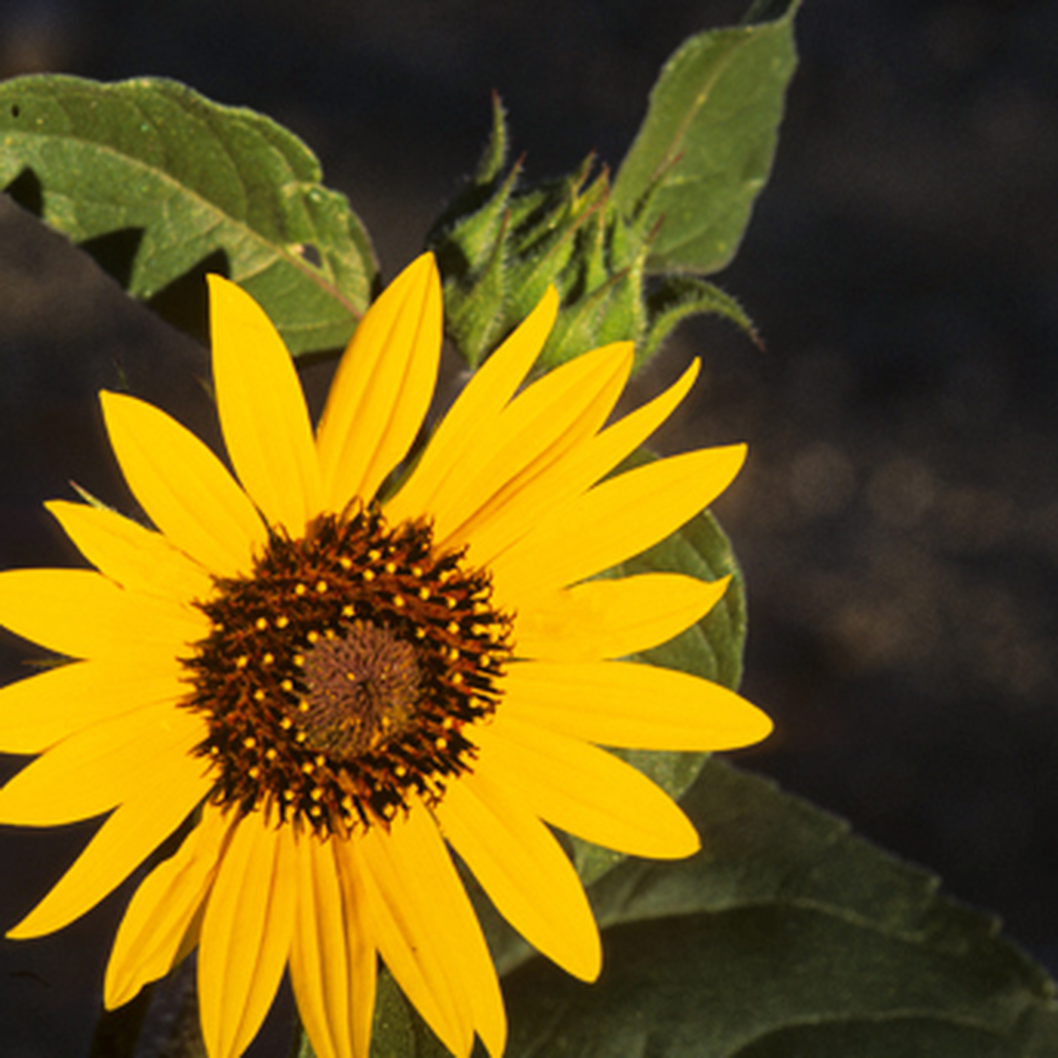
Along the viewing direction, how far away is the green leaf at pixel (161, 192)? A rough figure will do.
approx. 29 cm

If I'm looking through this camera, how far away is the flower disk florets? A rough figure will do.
approx. 30 cm

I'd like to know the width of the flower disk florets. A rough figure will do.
approx. 3 cm

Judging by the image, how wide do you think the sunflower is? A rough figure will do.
approx. 8 cm

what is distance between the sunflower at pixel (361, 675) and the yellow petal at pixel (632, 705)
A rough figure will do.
approx. 3 cm

